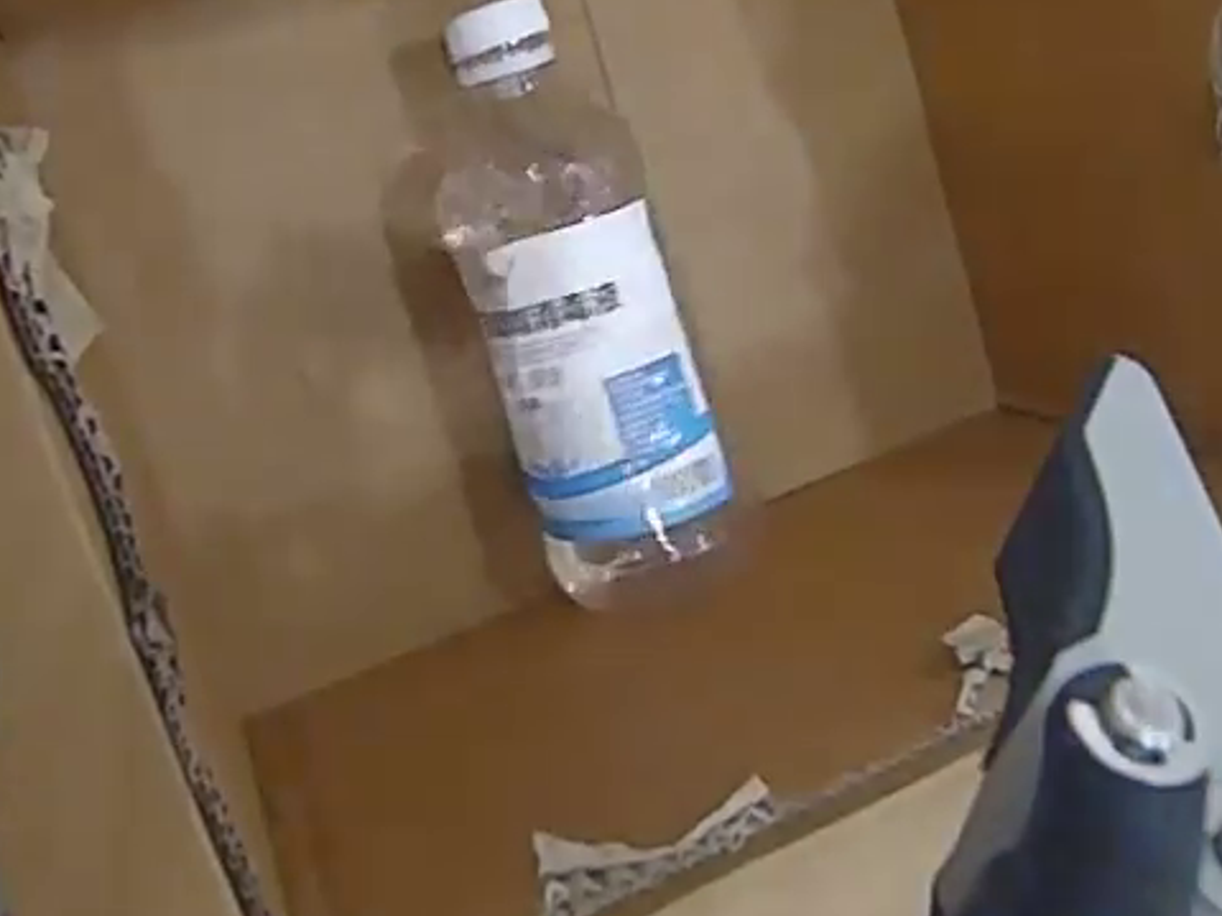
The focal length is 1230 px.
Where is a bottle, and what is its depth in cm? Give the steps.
Location: (547, 225)
Edge pixels: (477, 7), (666, 584)
Apparent span = sqrt((666 - 477)**2 + (584 - 7)**2) = 607 px
Real span ~ 17.7 cm
Depth = focal length * real span / apparent span = 1230 * 17.7 / 607 = 35.9 cm
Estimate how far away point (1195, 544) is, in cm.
10.0
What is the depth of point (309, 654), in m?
0.387
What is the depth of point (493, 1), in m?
0.388
